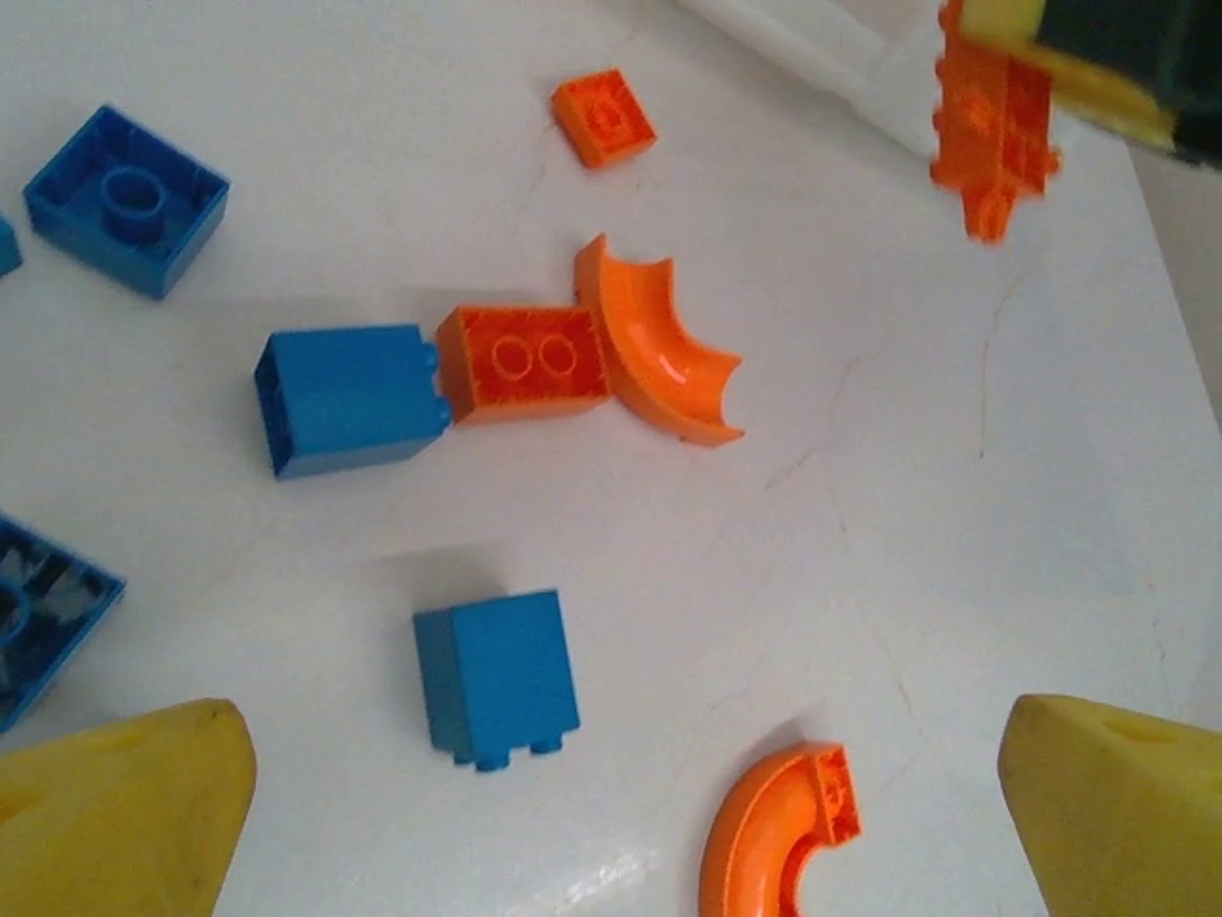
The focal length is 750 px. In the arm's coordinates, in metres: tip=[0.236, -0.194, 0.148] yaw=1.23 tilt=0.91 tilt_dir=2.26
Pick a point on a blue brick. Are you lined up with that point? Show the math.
Blue brick: at (121, 199)
Going straight down, the gripper lands at: (351, 711)
Gap right in the image ≈ -0.072 m
Gap up in the image ≈ 0.123 m
Image right, in the arm's axes = (cos(yaw), sin(yaw)) = (cos(1.23), sin(1.23)) = (0.334, 0.942)
Image up, in the arm's axes = (-sin(yaw), cos(yaw)) = (-0.942, 0.334)
Move = gap right * image right + gap up * image up = -0.072 * (0.334, 0.942) + 0.123 * (-0.942, 0.334) = (-0.140, -0.027) m
Goal = tip + move = (0.236, -0.194) + (-0.140, -0.027) = (0.096, -0.221) m
Length of the move = sqrt((-0.140)^2 + (-0.027)^2) = 0.143 m
Lined up (within 0.02 m)? 0.143 >= 0.02, so no
